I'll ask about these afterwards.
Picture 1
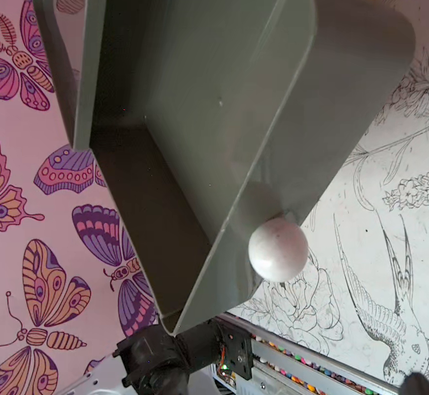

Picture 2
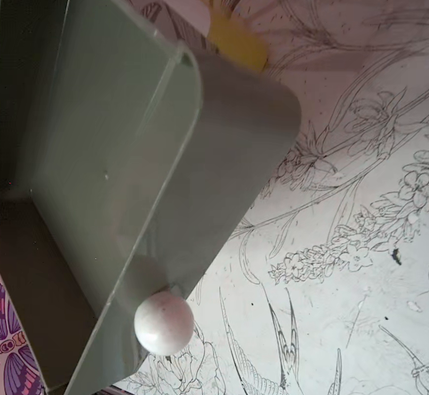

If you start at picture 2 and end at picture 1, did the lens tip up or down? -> Down
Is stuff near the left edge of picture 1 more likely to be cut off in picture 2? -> Yes
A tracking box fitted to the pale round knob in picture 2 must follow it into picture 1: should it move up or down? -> Up
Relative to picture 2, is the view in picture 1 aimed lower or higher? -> Lower
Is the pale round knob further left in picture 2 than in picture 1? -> Yes
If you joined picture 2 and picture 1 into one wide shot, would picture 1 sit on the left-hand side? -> Yes
